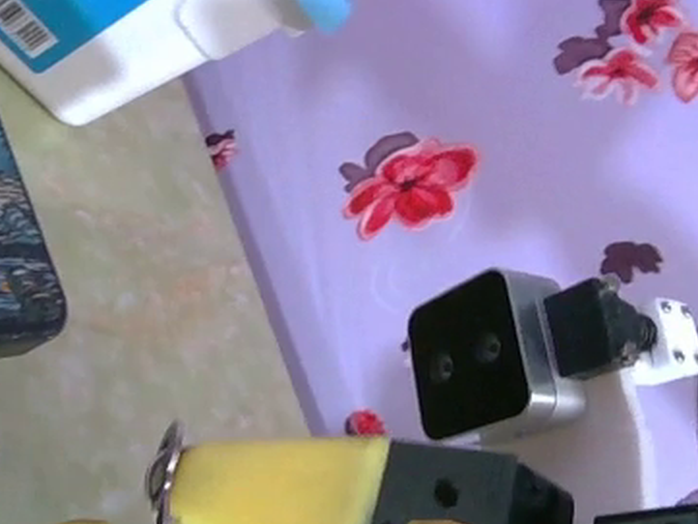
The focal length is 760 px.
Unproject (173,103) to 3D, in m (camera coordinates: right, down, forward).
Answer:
(-0.147, -0.132, 0.623)

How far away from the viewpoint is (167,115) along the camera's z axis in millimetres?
604

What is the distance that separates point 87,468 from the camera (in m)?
0.336

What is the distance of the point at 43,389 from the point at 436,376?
19.7cm

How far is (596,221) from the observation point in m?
0.612

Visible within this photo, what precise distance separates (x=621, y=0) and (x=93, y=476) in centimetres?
53.0

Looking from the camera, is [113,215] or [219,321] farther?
[219,321]

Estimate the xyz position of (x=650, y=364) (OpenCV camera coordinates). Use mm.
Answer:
(77, 26, 206)

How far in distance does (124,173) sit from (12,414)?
0.226 meters

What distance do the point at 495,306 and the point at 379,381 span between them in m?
0.448

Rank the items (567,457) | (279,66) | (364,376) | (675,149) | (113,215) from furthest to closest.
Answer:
1. (279,66)
2. (364,376)
3. (675,149)
4. (113,215)
5. (567,457)

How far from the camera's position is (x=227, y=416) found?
1.571 feet

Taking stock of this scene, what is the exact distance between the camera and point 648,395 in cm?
58.5

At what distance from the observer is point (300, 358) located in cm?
67.3

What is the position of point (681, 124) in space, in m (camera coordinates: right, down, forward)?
(0.245, -0.102, 0.601)

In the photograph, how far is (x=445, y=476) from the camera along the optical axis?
150 mm

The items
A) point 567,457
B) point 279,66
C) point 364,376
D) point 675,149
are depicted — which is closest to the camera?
point 567,457

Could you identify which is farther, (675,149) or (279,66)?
(279,66)

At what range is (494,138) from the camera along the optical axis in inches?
25.35

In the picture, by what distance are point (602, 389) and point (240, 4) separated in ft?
0.916

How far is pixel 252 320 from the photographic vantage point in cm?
58.0

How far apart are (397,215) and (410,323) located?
0.431 metres
